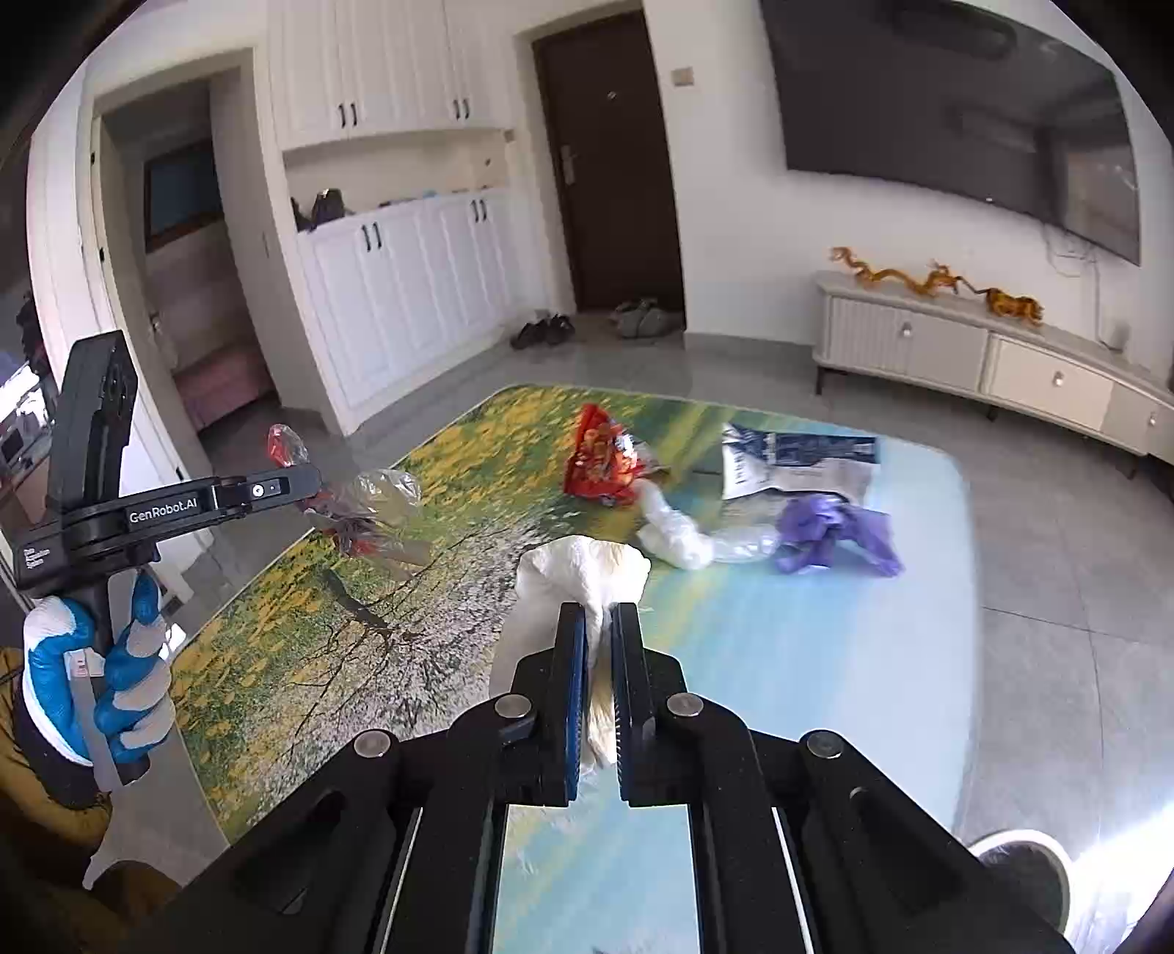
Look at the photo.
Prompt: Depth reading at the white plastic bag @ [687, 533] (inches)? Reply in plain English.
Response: 11.4 inches, roughly.

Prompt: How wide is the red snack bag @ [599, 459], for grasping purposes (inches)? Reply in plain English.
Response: 2.4 inches wide.

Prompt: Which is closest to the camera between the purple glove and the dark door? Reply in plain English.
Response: Closer: the purple glove

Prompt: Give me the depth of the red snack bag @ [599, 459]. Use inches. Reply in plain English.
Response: The camera is 14.6 inches from the red snack bag @ [599, 459].

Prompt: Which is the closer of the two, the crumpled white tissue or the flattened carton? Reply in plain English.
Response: Going with the crumpled white tissue.

